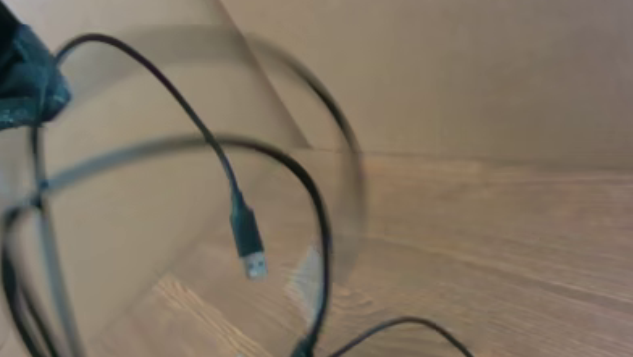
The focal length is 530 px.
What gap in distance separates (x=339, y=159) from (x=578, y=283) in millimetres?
549

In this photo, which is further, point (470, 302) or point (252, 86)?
point (252, 86)

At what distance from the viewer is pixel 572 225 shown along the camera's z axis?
55.1 cm

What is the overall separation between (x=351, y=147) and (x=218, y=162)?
287mm

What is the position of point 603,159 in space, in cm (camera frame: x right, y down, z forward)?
(30.7, -2.0, 58.9)

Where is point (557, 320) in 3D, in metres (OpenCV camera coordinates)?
(0.212, 0.126, 0.471)

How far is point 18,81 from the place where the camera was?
0.25m

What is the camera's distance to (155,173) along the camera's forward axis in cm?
102.0

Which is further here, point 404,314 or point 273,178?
point 273,178

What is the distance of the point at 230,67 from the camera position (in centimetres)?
108.8

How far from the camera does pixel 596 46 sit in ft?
1.68

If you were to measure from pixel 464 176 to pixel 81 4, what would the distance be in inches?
28.88

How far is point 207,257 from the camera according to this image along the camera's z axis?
0.96m

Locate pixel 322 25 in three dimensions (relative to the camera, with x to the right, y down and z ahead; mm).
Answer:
(7, -228, 798)

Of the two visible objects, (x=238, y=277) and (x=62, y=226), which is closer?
(x=238, y=277)

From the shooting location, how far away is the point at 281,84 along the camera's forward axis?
102.9 centimetres

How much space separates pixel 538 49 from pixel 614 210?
17.8 centimetres

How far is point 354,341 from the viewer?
1.909ft

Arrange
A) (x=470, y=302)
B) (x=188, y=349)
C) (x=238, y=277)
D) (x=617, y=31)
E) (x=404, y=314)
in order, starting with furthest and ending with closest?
(x=238, y=277), (x=188, y=349), (x=404, y=314), (x=470, y=302), (x=617, y=31)

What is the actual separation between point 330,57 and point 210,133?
348 mm

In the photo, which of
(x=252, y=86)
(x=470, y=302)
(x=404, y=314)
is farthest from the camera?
(x=252, y=86)

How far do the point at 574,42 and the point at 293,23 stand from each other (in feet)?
1.48

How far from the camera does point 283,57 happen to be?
955 millimetres
